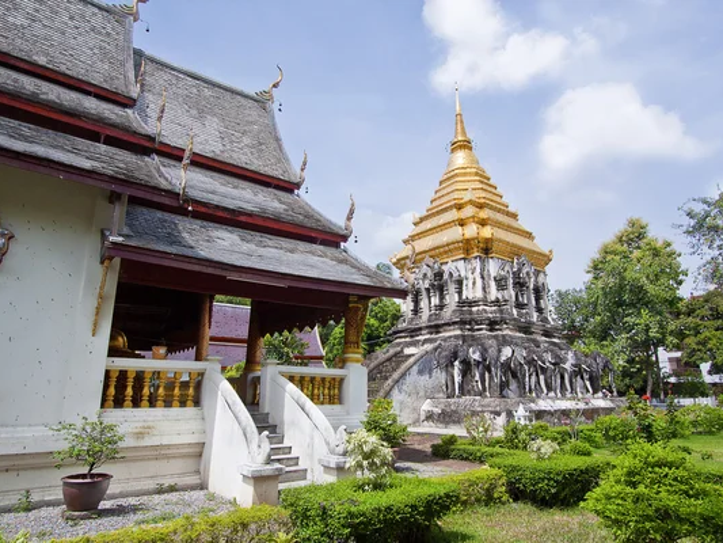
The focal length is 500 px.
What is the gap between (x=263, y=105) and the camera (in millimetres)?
13337

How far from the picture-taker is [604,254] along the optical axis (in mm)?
36087

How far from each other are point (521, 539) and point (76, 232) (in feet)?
20.9

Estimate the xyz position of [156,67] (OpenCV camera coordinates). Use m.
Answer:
(-4.72, -4.71, 11.74)

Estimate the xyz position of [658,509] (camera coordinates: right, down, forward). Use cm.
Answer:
(254, 204, 427)

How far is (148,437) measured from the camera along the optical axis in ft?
20.8

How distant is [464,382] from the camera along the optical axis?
53.3ft

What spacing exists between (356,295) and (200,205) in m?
2.87

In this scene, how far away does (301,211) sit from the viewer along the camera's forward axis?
10.3 meters

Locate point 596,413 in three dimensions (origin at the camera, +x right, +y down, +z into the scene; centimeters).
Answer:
(817, 493, 1741)

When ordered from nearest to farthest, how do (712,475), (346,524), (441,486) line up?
(346,524), (441,486), (712,475)

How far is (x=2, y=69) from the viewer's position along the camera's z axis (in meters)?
7.78

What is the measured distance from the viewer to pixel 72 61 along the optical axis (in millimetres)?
9020

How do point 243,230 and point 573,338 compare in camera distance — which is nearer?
point 243,230

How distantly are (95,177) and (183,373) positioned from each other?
2971 millimetres

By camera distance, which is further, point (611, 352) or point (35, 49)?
point (611, 352)

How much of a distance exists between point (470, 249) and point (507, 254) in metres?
1.71

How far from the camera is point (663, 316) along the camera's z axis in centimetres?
2597

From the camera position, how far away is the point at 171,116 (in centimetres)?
1069

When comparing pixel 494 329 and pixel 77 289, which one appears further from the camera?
pixel 494 329

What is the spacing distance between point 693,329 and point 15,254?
94.5 feet

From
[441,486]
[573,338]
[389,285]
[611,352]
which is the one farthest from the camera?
[573,338]

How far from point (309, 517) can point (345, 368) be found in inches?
164
